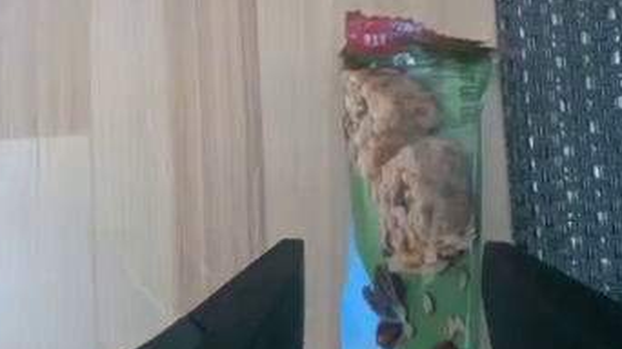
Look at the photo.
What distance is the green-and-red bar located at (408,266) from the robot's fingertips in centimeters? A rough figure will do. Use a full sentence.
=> Distance from the claw tips to the green-and-red bar located at (408,266) is estimated at 1 cm.
